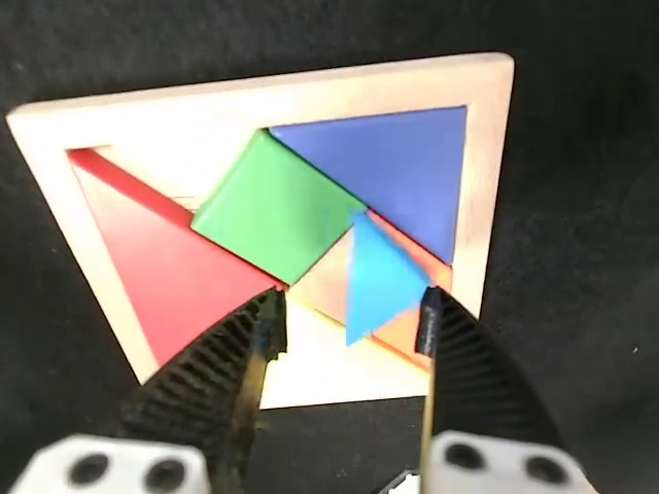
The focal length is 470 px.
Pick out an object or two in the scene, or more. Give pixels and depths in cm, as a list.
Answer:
- red triangle (170, 262): 14.3 cm
- wooden tray (258, 98): 11.8 cm
- dark-blue triangle (396, 166): 12.8 cm
- small light-blue triangle (380, 276): 14.0 cm
- green square (276, 206): 13.3 cm

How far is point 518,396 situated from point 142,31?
0.115m

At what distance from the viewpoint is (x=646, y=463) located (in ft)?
0.781

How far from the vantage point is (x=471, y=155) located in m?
0.127

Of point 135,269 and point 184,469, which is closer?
point 184,469

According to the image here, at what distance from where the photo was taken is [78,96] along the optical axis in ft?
0.395

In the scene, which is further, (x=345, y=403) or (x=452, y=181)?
(x=345, y=403)

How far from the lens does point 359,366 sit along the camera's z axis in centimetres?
17.1

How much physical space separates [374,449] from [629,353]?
118 millimetres

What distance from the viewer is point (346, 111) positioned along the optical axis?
11.9 centimetres

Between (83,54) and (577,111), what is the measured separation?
0.127 metres

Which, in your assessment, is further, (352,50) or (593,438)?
(593,438)

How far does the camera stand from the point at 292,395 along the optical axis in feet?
0.598

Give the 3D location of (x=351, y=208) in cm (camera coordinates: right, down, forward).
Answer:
(0.8, -0.9, 13.4)

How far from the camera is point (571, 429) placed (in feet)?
0.708

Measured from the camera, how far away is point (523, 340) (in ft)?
0.586

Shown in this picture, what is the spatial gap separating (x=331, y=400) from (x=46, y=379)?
0.367 ft

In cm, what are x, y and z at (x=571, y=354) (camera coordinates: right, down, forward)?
(9.7, 4.5, 18.4)
